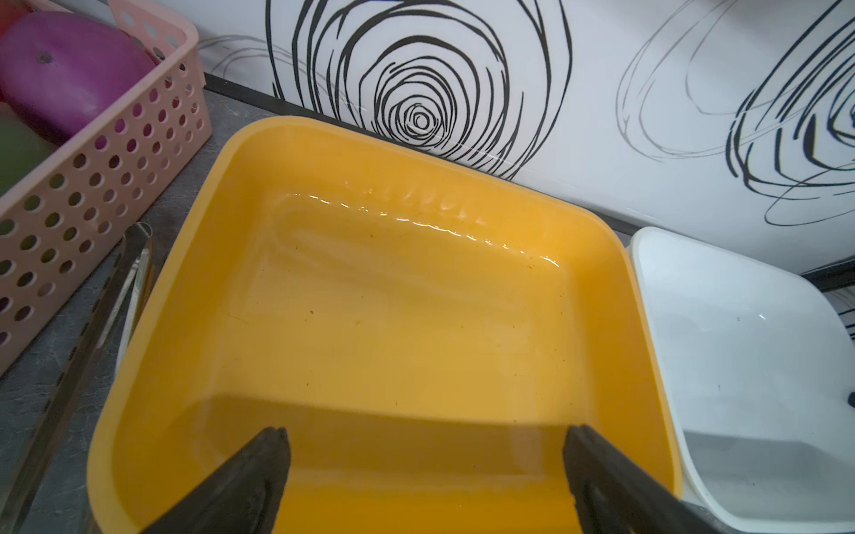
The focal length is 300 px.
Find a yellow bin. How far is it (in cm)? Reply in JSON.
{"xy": [390, 305], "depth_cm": 26.4}
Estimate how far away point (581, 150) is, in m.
0.373
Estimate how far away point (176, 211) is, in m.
0.233
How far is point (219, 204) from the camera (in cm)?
18.5
